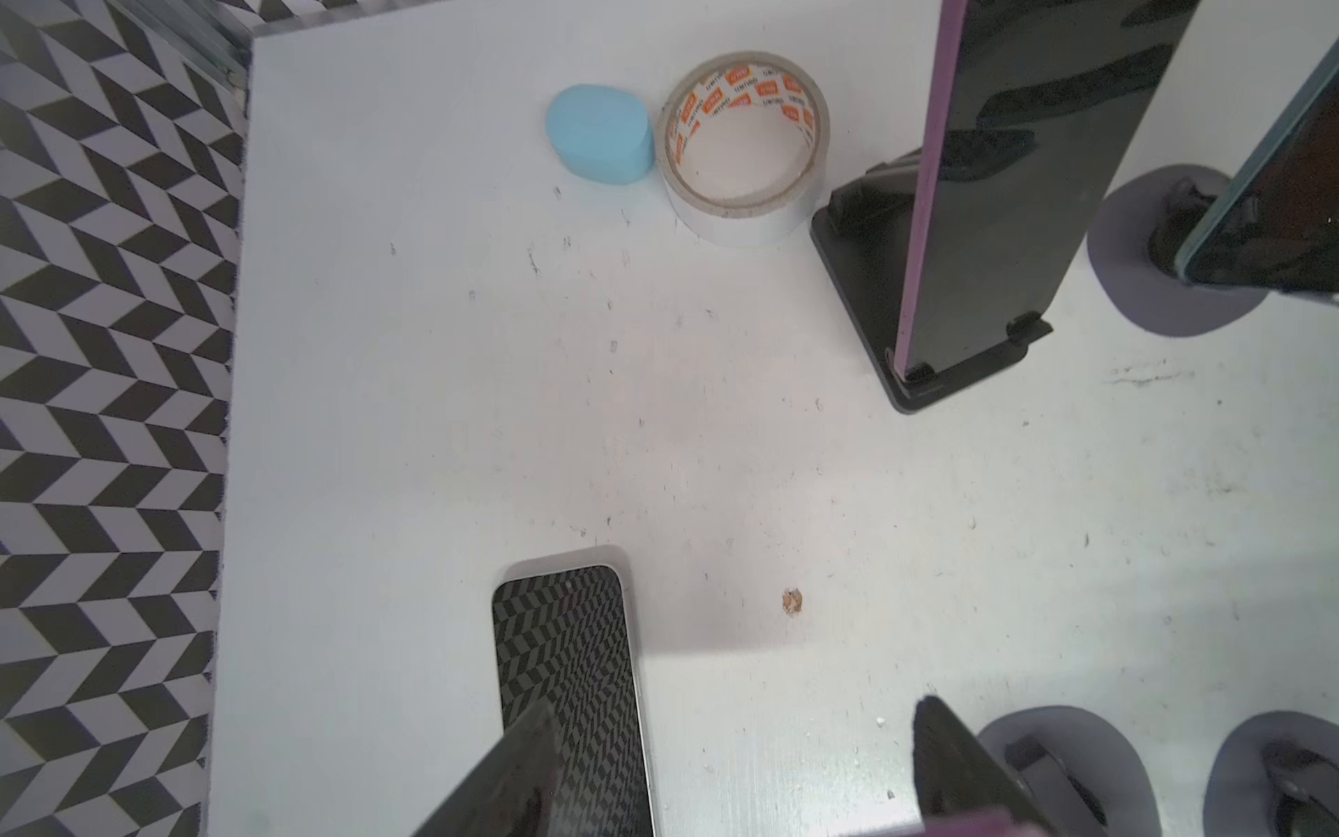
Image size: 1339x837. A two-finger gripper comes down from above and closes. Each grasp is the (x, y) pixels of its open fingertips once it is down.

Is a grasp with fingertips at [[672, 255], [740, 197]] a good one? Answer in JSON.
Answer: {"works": true}

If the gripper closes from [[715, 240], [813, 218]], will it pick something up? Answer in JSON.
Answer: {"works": false, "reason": "finger_hits_object"}

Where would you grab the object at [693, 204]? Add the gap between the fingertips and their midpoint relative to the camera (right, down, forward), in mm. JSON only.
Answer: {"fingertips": [[649, 190], [701, 188]], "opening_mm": 31, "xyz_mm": [-26, -145, 271]}

